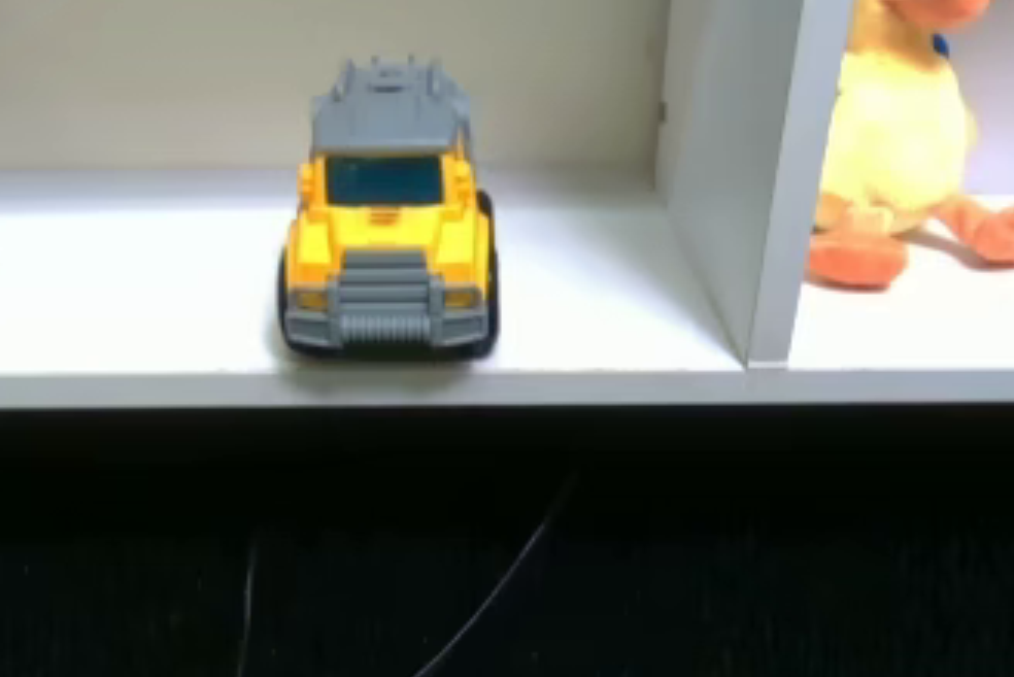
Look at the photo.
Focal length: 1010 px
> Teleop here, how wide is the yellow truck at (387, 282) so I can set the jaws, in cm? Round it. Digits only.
5
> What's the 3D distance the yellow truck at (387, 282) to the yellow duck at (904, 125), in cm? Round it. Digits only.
19
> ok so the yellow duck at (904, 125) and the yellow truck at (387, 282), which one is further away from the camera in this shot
yellow duck
